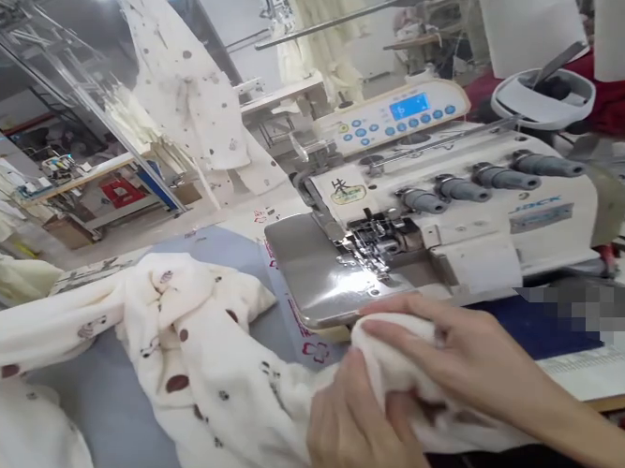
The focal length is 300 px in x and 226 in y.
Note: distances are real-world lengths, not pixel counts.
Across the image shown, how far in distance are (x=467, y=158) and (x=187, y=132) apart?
0.958 metres

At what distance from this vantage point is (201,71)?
0.786 m

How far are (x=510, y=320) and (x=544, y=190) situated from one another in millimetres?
188

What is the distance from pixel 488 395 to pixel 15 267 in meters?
0.961

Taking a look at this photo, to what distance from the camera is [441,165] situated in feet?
1.049

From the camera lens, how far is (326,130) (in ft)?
1.107

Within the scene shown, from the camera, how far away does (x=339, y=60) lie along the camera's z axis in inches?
52.64

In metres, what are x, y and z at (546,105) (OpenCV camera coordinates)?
(0.211, -0.165, 0.335)

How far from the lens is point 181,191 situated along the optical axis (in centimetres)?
239.1

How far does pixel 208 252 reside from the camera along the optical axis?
0.657 m

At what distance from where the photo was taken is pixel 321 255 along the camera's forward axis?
40.4 cm

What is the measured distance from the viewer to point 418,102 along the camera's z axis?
0.342 metres

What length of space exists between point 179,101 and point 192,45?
220 millimetres

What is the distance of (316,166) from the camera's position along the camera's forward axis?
0.925 ft

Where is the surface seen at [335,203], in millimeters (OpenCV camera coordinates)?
(20, -41, 306)

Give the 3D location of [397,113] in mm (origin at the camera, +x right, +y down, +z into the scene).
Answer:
(91, -176, 343)

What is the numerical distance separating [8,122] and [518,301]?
9.847 m
